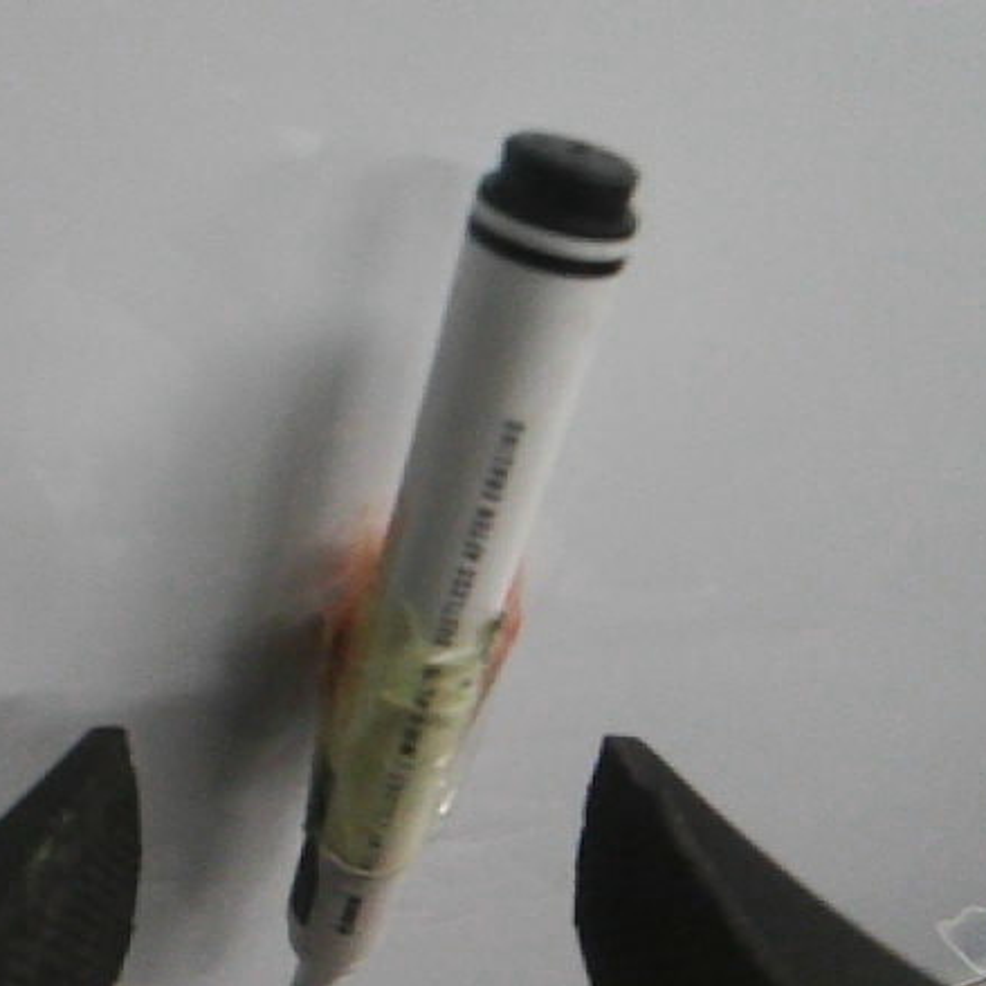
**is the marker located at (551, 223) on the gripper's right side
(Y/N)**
Y.

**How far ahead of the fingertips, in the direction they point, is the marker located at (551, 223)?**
0.8 cm.

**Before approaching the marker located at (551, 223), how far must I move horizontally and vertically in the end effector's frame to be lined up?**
Right 1.7 cm / up 5.9 cm.

